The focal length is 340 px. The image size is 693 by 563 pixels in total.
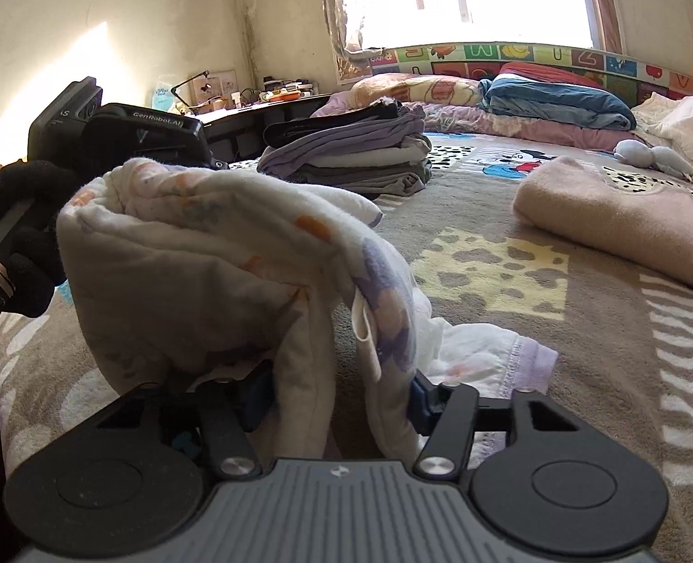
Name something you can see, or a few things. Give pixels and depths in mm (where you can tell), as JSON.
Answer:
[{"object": "cluttered desk", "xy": [259, 112]}, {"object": "garment", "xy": [195, 253], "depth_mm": 111}]

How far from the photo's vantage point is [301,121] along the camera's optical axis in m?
0.53

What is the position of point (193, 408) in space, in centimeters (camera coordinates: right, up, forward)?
(-4.0, -3.3, 7.8)

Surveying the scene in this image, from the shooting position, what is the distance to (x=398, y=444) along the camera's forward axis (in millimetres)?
110

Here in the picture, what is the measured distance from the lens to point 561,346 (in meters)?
0.20

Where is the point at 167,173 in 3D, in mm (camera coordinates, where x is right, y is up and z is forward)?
(-68, 41, 112)

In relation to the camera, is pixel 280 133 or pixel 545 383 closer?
pixel 545 383

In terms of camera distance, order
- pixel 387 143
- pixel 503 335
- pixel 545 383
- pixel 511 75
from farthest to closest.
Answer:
pixel 511 75 > pixel 387 143 > pixel 503 335 > pixel 545 383

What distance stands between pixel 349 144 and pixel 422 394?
1.577 ft

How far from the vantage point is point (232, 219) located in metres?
0.11

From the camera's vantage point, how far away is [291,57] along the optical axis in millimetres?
1851

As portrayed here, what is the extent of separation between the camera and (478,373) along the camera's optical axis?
6.61 inches

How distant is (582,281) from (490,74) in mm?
1511

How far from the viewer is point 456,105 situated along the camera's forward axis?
1.14 meters

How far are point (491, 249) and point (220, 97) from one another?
6.748 feet

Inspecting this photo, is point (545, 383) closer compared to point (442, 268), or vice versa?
point (545, 383)

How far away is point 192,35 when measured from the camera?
5.190 feet

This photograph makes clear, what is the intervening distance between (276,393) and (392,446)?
46mm
